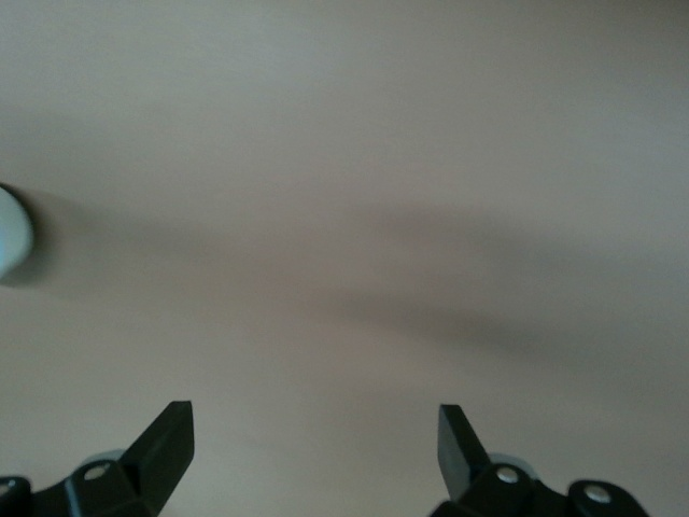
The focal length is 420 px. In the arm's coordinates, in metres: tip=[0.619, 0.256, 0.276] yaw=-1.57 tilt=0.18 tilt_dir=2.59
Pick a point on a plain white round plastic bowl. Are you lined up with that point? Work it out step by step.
Plain white round plastic bowl: at (15, 223)
Going straight down, the gripper lands at: (360, 245)
Offset right in the picture ≈ -0.365 m
Offset up in the picture ≈ 0.023 m
Picture right, in the arm's axes = (cos(yaw), sin(yaw)) = (cos(-1.57), sin(-1.57)) = (0.001, -1.000)
Picture up, in the arm's axes = (-sin(yaw), cos(yaw)) = (1.000, 0.001)
Move = offset right · picture right + offset up · picture up = -0.365 · (0.001, -1.000) + 0.023 · (1.000, 0.001) = (0.023, 0.365) m
Target = tip + move = (0.619, 0.256) + (0.023, 0.365) = (0.642, 0.621) m
Distance to move = √(0.023² + 0.365²) = 0.366 m
Lined up (within 0.02 m)? 0.366 ≥ 0.02, so no
